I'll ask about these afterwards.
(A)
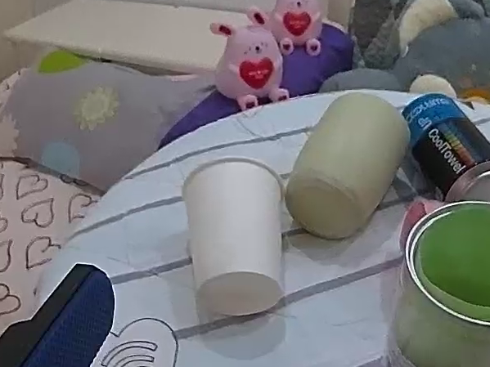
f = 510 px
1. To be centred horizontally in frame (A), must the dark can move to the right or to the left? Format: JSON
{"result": "left"}
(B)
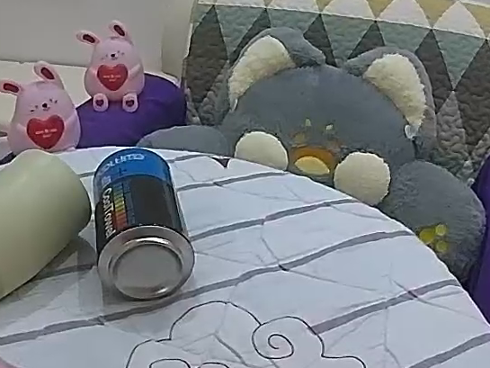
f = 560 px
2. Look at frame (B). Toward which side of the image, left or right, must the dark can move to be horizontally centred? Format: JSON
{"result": "right"}
